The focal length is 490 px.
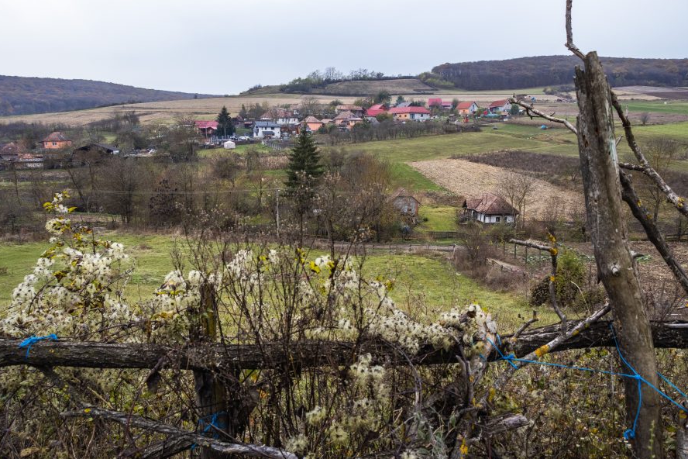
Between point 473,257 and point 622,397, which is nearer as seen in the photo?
point 622,397

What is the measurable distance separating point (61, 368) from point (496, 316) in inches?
134

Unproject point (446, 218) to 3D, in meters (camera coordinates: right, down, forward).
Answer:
(9.23, -1.01, 44.21)

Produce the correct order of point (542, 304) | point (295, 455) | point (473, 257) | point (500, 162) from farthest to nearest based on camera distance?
point (500, 162), point (473, 257), point (542, 304), point (295, 455)

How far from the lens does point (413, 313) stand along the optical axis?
4.66m

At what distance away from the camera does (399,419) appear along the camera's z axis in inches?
118

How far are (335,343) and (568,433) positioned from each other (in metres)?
1.65

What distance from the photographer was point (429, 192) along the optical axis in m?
52.5

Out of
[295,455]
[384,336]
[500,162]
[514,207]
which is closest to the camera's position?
[295,455]

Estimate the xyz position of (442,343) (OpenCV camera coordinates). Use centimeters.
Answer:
(62, 71, 306)

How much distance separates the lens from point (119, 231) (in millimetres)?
36246

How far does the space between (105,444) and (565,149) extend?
71.4 meters

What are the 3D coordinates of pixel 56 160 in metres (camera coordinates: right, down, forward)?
(-29.93, -7.13, 51.22)

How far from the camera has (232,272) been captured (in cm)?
345

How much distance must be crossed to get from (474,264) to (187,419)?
88.9ft

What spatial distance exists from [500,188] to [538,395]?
48.3 m

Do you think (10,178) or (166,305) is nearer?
(166,305)

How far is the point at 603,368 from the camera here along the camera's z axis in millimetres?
3595

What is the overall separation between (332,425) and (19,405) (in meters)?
2.45

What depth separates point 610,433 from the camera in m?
3.22

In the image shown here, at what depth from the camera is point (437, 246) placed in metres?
35.0

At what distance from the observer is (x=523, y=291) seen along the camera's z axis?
22576 mm
